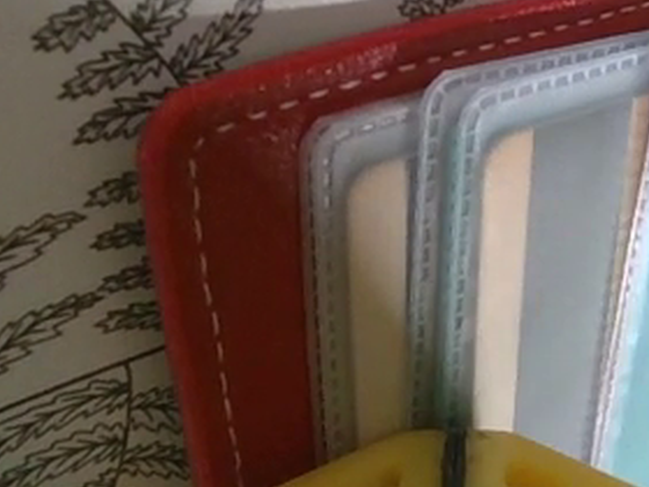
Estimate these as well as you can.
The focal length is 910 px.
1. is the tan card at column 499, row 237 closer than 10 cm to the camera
yes
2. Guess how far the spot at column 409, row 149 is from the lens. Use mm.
I'd say 76 mm.
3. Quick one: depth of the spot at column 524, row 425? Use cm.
I'd say 10.0 cm.
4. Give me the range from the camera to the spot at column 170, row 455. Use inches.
Maybe 3.6 in.
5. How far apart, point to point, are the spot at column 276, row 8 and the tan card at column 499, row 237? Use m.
Around 0.030 m, point to point.
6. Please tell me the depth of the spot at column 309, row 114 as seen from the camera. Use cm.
The camera is 7.4 cm from the spot at column 309, row 114.
